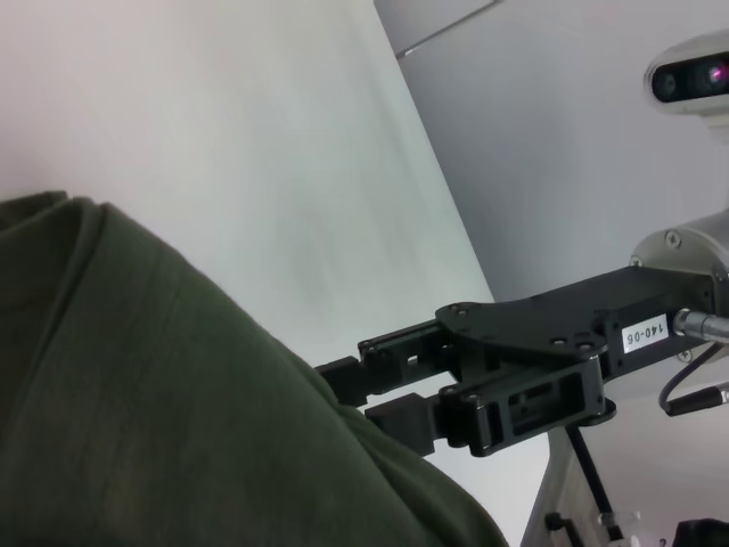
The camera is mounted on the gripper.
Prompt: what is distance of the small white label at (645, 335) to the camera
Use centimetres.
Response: 24.2

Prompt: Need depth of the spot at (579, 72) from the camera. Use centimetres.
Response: 56.5

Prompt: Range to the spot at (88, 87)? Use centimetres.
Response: 30.3

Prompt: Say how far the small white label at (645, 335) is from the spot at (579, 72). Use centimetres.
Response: 38.1

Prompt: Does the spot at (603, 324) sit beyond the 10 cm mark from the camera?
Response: Yes

